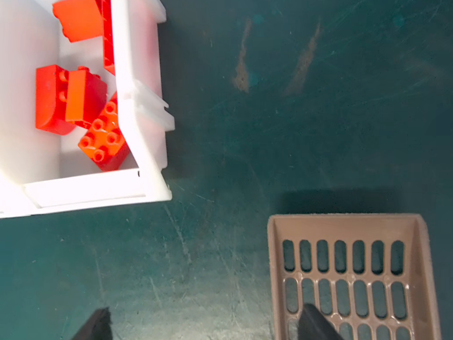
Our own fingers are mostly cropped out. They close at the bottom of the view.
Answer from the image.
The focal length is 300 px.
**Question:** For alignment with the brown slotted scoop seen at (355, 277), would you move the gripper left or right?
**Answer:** Right.

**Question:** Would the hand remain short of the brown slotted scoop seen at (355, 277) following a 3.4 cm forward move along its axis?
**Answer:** Yes.

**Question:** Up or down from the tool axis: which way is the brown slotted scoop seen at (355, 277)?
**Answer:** Down.

